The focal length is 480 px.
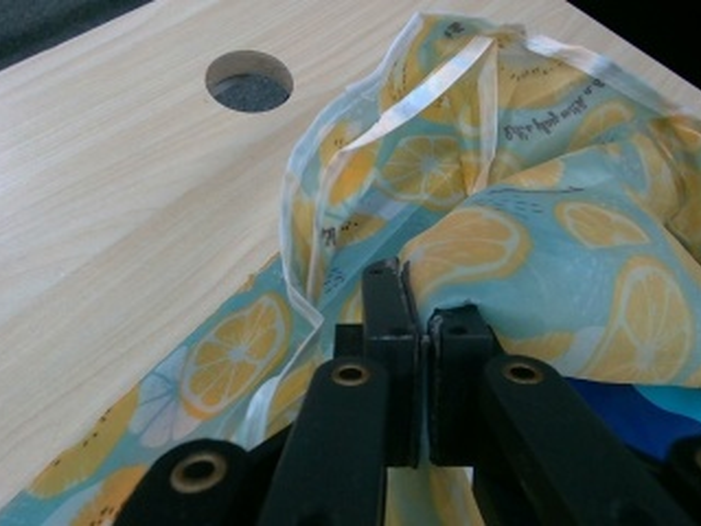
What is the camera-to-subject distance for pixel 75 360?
0.656 ft

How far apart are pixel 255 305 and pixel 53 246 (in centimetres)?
10.0

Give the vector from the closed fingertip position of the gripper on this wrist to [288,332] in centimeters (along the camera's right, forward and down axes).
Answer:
(-3.9, 8.0, 2.0)

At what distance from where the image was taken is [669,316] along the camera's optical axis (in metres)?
0.10

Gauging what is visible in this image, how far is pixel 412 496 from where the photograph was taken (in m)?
0.08

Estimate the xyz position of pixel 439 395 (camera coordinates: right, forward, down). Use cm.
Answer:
(1.5, 7.8, 2.2)

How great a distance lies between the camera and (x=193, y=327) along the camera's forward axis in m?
0.21

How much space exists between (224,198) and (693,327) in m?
0.20

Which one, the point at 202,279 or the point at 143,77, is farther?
the point at 143,77

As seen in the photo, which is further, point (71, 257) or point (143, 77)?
point (143, 77)

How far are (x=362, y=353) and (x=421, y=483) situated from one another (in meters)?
0.03

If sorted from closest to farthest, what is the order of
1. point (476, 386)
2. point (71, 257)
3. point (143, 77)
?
point (476, 386) < point (71, 257) < point (143, 77)

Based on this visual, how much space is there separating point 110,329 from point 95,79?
5.73 inches

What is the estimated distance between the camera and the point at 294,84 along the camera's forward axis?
0.930ft

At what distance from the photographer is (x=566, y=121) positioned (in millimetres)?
180

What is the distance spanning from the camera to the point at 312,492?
0.163 ft

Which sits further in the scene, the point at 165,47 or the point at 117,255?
the point at 165,47

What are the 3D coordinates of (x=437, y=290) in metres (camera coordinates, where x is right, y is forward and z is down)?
(0.017, 0.093, 0.005)

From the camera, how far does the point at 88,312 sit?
209 millimetres

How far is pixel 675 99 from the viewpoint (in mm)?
324

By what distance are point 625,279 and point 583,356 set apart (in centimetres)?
2.0

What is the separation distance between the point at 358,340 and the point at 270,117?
0.21 metres

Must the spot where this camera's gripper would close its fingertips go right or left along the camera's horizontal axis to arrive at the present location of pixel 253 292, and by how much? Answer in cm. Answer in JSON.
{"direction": "left", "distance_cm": 5.5}

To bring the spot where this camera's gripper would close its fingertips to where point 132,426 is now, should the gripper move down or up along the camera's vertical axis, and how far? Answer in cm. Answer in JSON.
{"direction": "down", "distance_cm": 5.4}

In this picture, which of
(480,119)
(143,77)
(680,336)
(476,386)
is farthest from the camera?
(143,77)

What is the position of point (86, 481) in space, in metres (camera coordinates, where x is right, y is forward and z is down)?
(-0.093, 0.171, 0.077)

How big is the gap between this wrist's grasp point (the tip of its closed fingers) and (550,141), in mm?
108
